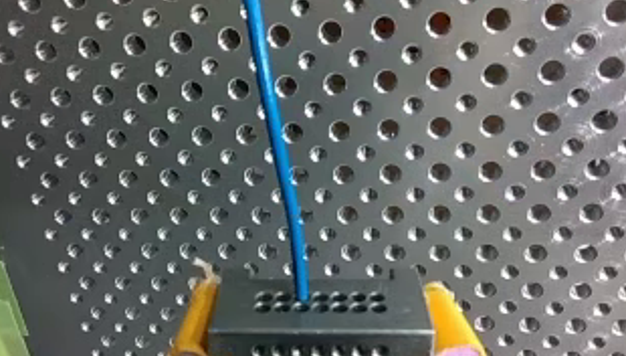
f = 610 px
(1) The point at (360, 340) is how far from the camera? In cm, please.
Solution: 10.0 centimeters
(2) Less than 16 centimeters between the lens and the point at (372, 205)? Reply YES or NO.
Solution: NO
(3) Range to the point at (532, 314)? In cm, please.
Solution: 27.9 centimeters
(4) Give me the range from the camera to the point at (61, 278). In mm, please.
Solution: 318 millimeters
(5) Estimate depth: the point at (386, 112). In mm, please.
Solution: 245 millimeters
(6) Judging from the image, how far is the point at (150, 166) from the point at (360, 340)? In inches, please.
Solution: 7.7 inches
